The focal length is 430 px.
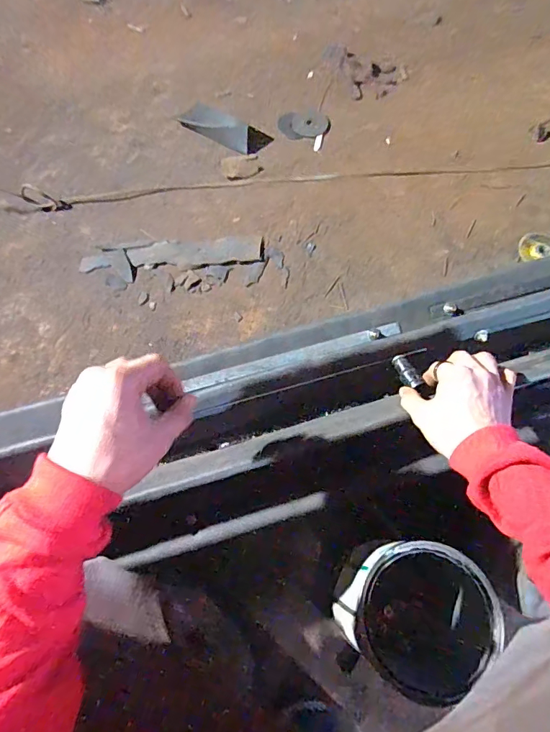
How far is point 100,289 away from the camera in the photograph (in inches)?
34.74

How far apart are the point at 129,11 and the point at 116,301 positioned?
94.6cm

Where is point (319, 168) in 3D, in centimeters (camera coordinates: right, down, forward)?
(10.0, -44.7, 98.4)

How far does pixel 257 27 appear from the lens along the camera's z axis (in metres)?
1.168

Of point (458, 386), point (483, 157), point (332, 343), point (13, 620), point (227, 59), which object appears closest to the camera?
point (13, 620)

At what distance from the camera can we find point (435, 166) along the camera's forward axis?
100.3 cm

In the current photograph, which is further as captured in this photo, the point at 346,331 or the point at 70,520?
the point at 346,331

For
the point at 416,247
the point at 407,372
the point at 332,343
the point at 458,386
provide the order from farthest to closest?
the point at 416,247 → the point at 332,343 → the point at 407,372 → the point at 458,386

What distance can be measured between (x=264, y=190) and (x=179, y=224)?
0.670ft

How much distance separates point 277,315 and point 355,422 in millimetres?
442

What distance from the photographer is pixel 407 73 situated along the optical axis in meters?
1.095

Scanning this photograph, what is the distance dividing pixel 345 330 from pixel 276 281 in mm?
379

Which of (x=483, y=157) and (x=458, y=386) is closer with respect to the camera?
(x=458, y=386)

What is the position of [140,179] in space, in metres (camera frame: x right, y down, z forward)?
(-0.311, -0.433, 1.008)

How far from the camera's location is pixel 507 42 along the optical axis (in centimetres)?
120.9

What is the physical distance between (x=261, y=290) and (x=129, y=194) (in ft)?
1.329

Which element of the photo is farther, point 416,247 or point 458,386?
point 416,247

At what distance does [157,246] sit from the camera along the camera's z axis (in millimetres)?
920

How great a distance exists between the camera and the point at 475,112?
1.095 m

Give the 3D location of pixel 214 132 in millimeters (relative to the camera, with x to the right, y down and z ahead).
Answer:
(-142, -553, 1029)

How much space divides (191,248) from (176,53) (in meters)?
0.648

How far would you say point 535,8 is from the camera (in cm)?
125.0

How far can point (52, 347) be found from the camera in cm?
83.2
